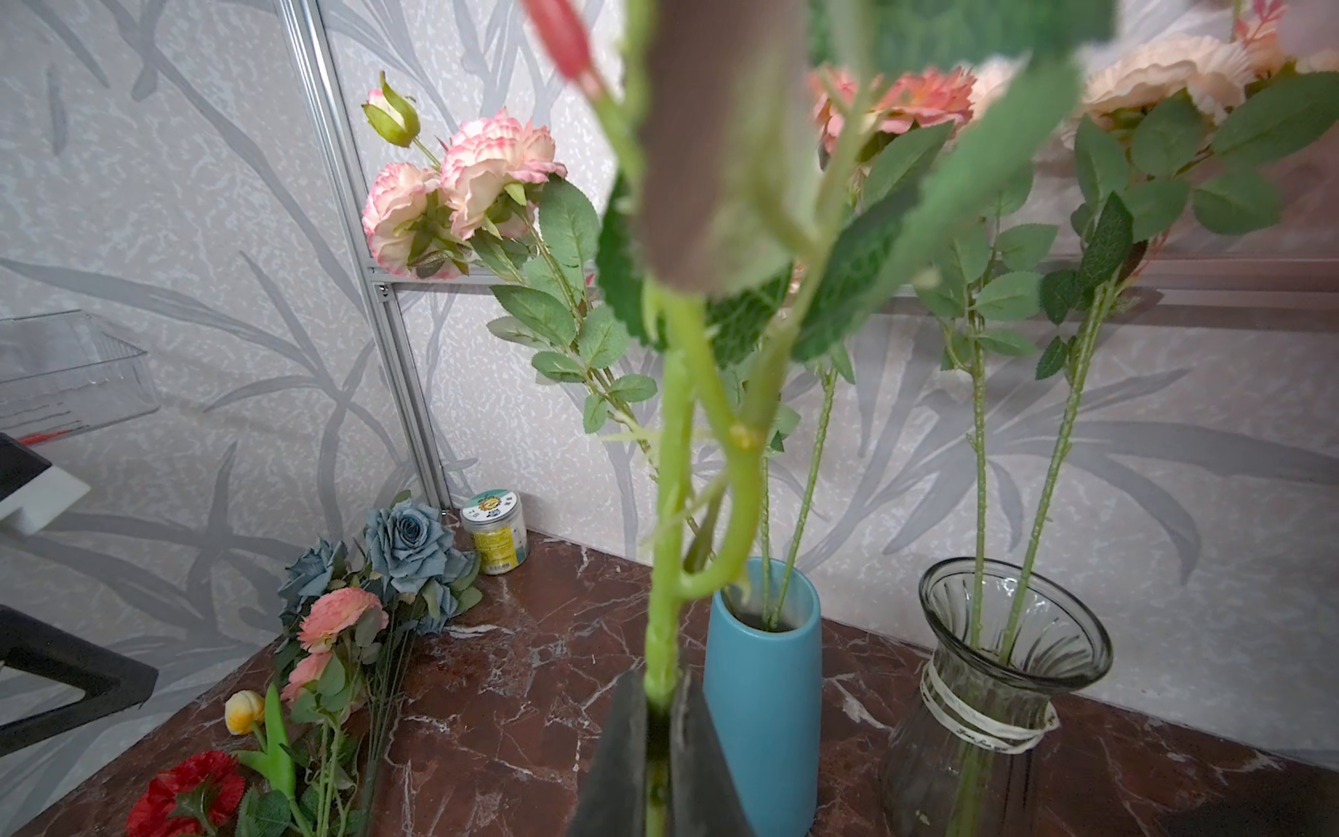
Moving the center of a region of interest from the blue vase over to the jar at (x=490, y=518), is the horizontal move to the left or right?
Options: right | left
left
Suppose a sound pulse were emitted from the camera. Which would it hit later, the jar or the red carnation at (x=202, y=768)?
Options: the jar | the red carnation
the jar
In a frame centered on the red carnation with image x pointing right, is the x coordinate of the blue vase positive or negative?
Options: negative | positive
positive
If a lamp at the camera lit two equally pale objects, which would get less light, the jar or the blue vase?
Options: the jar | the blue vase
the jar
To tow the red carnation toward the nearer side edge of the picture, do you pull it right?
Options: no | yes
no
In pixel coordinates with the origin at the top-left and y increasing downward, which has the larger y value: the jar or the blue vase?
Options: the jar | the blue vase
the blue vase
